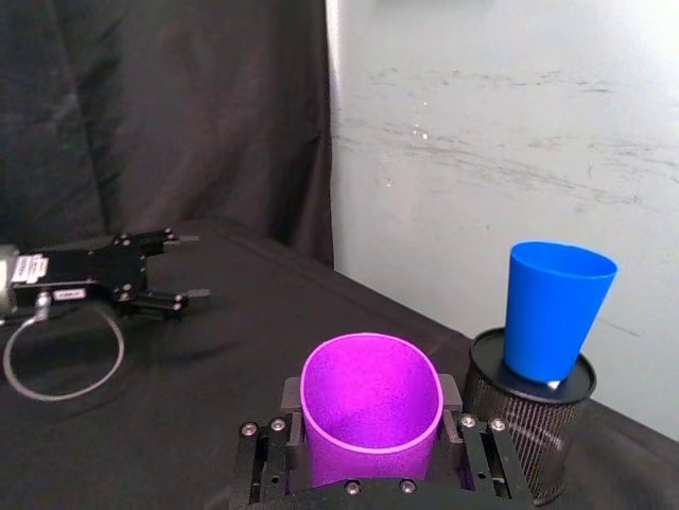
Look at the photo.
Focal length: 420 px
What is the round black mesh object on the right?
It is a black mesh container, standing like a small bin or pen holder.
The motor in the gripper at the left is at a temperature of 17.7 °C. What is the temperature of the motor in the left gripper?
17.7 °C
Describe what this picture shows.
A gripper holds a purple cup over a dark surface, with a blue cup on top of a black mesh container to the right and another robot gripper on the left.
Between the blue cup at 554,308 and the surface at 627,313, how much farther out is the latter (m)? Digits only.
0.346
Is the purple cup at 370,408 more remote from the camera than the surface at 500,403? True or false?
false
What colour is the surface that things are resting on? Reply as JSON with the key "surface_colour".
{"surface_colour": "black"}
